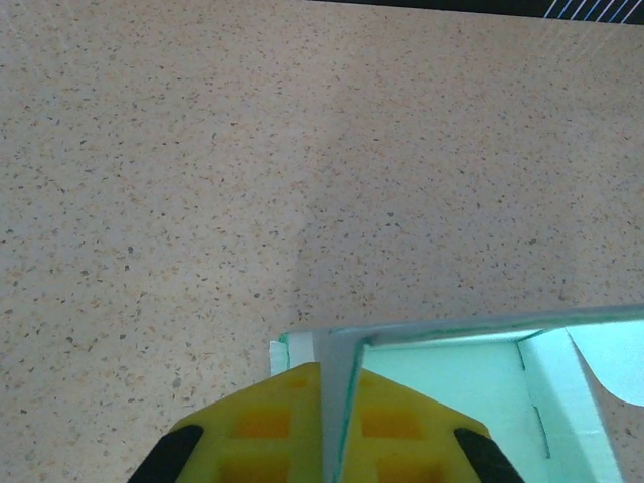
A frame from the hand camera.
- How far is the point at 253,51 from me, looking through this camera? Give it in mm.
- about 335 mm
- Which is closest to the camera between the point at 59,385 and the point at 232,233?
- the point at 59,385
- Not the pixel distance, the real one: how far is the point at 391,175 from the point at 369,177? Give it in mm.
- about 18 mm
